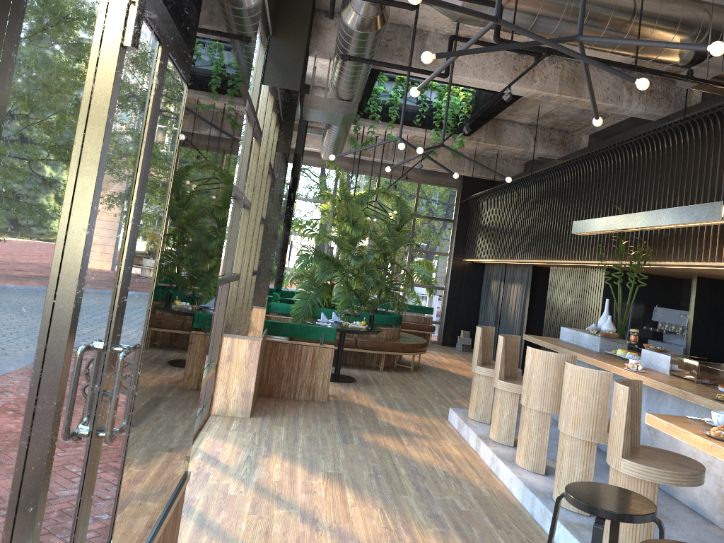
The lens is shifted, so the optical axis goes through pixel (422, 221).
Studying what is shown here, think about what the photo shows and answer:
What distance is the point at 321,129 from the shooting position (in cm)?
1270

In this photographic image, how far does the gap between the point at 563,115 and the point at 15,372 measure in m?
9.68

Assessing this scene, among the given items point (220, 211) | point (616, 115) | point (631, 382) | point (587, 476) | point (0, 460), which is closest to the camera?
point (0, 460)

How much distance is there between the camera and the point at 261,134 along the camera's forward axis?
628cm

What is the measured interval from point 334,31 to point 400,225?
4.51 m

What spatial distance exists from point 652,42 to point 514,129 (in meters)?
8.33

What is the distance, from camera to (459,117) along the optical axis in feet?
30.3

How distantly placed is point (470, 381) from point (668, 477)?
6.71 metres

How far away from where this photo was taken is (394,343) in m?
9.90

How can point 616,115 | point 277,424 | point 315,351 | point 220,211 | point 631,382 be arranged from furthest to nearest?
point 616,115 > point 315,351 > point 277,424 > point 631,382 > point 220,211

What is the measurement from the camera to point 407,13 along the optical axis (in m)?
6.97

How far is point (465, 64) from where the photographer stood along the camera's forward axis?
24.5ft

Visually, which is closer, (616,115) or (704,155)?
(704,155)

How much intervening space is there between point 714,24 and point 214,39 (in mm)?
4352

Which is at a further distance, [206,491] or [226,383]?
[226,383]

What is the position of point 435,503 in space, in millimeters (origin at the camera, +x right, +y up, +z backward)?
(98, -2014, -4486)

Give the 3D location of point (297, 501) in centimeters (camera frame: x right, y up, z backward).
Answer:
(-83, -187, -418)

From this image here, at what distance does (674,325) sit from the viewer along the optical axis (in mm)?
8385

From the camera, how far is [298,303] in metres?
9.91

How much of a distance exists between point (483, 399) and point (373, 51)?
3.70 metres

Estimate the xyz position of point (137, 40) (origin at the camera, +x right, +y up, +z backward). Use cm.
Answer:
(-62, 40, -138)

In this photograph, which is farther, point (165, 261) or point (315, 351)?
point (315, 351)

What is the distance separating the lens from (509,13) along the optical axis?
182 inches
